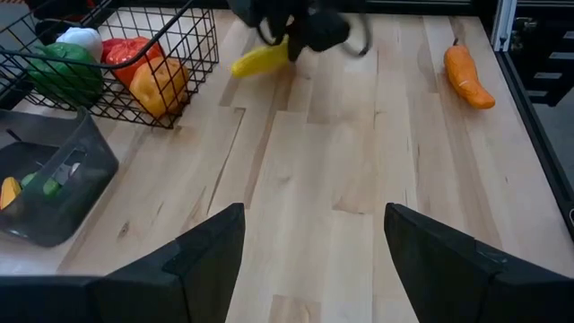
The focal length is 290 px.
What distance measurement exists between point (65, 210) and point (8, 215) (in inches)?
2.03

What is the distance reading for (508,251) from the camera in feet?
0.90

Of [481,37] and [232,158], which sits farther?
[481,37]

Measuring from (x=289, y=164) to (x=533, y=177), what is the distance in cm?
27.3

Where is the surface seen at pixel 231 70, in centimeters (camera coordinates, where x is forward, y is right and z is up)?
(43.1, -8.6, 13.9)

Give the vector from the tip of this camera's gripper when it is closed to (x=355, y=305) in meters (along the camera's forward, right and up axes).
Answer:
(0.144, 0.048, -0.105)

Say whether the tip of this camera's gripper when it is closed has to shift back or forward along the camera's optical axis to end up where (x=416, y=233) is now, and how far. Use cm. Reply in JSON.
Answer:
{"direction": "back", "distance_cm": 2.6}

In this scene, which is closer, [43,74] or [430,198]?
[430,198]

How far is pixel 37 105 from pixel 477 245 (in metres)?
0.58

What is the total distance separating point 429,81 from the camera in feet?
1.39

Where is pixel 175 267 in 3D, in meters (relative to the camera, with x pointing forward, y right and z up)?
(0.061, -0.024, -0.022)

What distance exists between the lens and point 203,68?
466mm

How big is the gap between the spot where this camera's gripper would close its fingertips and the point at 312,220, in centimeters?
19.9

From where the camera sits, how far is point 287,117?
39.7cm

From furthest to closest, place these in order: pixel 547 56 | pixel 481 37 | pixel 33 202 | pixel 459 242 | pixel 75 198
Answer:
pixel 547 56 → pixel 481 37 → pixel 75 198 → pixel 33 202 → pixel 459 242

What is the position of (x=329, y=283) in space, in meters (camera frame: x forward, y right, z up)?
(0.265, 0.037, -0.110)

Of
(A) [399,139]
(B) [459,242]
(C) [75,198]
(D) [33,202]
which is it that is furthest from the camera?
(A) [399,139]

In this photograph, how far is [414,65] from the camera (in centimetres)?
44.8

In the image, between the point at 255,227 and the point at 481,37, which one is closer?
the point at 255,227

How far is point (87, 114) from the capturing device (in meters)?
0.30

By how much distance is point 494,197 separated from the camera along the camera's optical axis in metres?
0.31

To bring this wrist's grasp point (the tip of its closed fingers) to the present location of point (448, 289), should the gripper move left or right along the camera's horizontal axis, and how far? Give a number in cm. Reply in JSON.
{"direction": "right", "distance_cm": 2.9}

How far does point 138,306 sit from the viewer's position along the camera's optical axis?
4.5 cm

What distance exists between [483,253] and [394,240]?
0.109 feet

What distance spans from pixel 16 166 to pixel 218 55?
320 mm

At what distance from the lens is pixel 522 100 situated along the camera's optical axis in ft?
1.28
